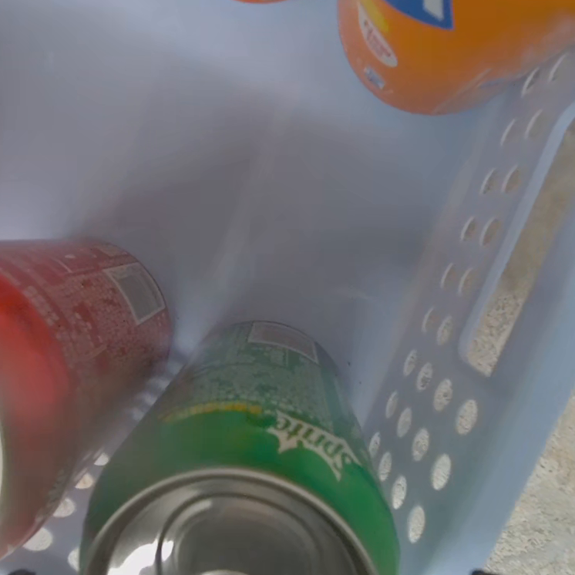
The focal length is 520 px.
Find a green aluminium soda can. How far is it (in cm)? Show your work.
Position in the image: (240, 536)
Opposite edges: (85, 528), (394, 528)
Span in pixels = 394 − 85 = 309 px
Real span ≈ 5.6 cm
Distance = focal length × real span ÷ span in pixels = 520 × 5.6 ÷ 309 = 9.4 cm
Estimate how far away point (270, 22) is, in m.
0.183
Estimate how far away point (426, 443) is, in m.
0.151
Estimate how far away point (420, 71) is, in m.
0.137
